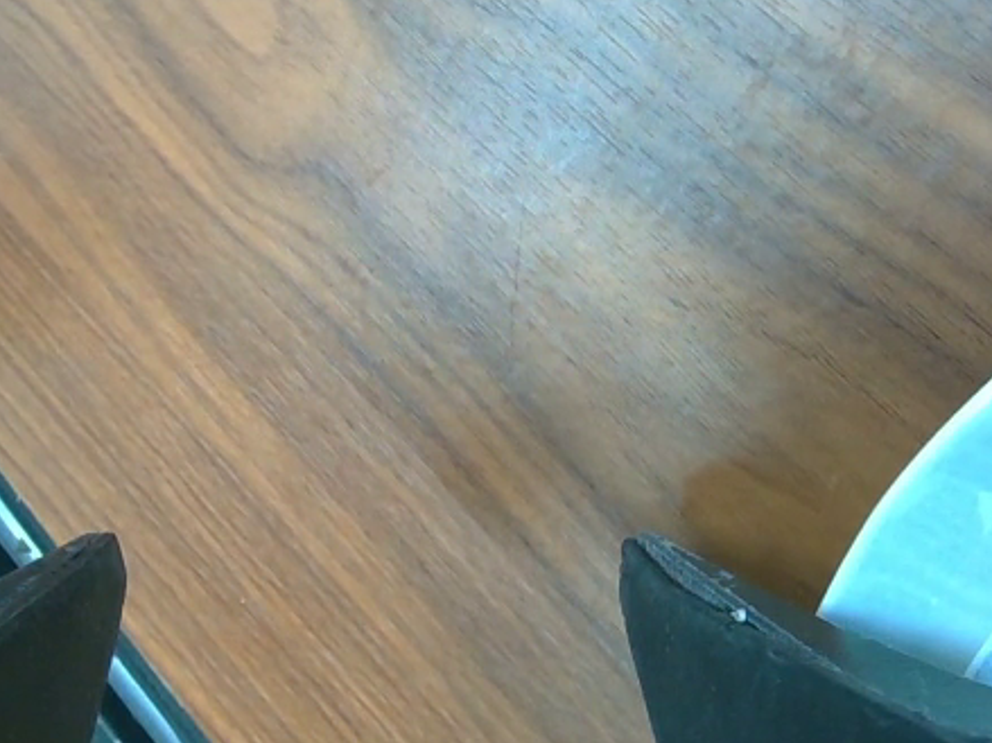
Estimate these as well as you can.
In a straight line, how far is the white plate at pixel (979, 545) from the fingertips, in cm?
8.6 cm

